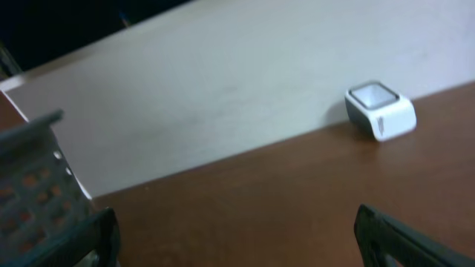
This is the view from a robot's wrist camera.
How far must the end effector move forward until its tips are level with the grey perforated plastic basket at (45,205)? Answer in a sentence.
To be level with the grey perforated plastic basket, the gripper must still advance 10.3 centimeters.

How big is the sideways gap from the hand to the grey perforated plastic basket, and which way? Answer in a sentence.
Lining my fingers up with the grey perforated plastic basket takes a sideways move of 18.3 centimeters to the left.

